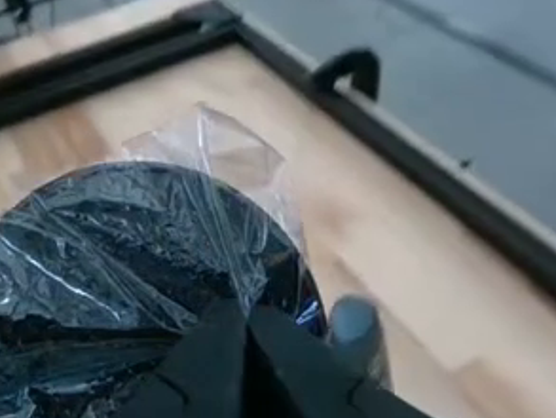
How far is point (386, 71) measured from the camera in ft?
7.72

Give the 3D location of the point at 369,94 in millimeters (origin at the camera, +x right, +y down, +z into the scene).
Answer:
(86, -113, 629)

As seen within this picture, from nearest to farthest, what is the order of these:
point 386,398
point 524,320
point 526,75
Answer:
1. point 386,398
2. point 524,320
3. point 526,75

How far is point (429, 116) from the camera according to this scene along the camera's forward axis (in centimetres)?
214.7

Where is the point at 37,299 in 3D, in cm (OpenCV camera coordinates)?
(-4.4, 1.6, 10.6)

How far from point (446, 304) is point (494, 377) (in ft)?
0.19

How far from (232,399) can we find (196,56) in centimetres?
65.7

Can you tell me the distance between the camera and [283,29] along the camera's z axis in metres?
2.62

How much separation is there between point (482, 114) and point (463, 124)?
8.8 centimetres

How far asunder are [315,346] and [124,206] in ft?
0.15

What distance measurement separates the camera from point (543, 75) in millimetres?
2290

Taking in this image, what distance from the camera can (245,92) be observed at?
63.7 centimetres

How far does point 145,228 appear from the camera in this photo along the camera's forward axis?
110 mm

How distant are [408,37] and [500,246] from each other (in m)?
2.21

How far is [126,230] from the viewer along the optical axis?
0.11 meters

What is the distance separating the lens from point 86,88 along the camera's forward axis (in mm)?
638

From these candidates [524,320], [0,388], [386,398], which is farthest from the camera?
[524,320]

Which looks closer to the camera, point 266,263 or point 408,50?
point 266,263

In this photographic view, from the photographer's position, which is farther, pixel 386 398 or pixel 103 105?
pixel 103 105

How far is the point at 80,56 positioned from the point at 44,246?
2.010 feet

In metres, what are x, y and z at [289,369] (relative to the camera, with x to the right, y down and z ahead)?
(0.001, 0.020, 0.079)

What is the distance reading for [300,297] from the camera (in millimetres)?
110

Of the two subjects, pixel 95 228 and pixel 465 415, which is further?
pixel 465 415
